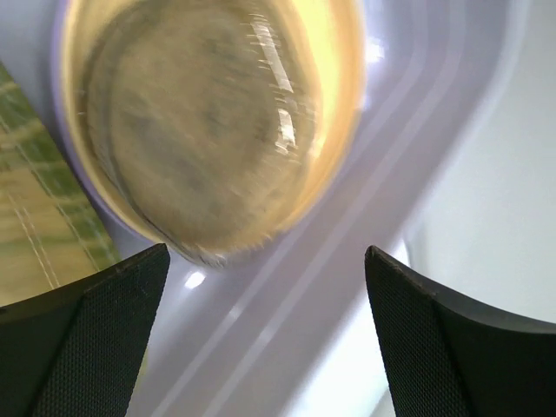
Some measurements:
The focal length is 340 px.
What's farther from the viewpoint: the spot at pixel (161, 61) or the spot at pixel (329, 180)? Answer in a sentence.

Comparing how far the spot at pixel (161, 61) and the spot at pixel (329, 180) are from the camera, the farther is the spot at pixel (329, 180).

What's the distance to the spot at pixel (200, 114) from the camera position (centimeters)? Answer in a sentence.

As far as I can tell, the spot at pixel (200, 114) is 20.0 cm from the camera.

What's the straight distance from the spot at pixel (228, 346) over to the spot at pixel (226, 197) (centimeters)? Answer in a sentence.

Taking depth into account, the spot at pixel (228, 346) and the spot at pixel (226, 197) are 10.5 cm apart.

Find the distance between the spot at pixel (329, 180) and the spot at pixel (323, 32). Measure in centimeters. Answer in a sentence.

Measured point to point, the spot at pixel (329, 180) and the spot at pixel (323, 32) are 10.9 cm apart.

camera to the spot at pixel (226, 197) distance pls
Measure in centimeters. Answer in a sentence.

The estimated depth of the spot at pixel (226, 197) from the camera is 22.4 cm.

What's the depth of the spot at pixel (323, 32) in this frame (centimeters)? Answer in a sentence.

The spot at pixel (323, 32) is at a depth of 23.2 cm.

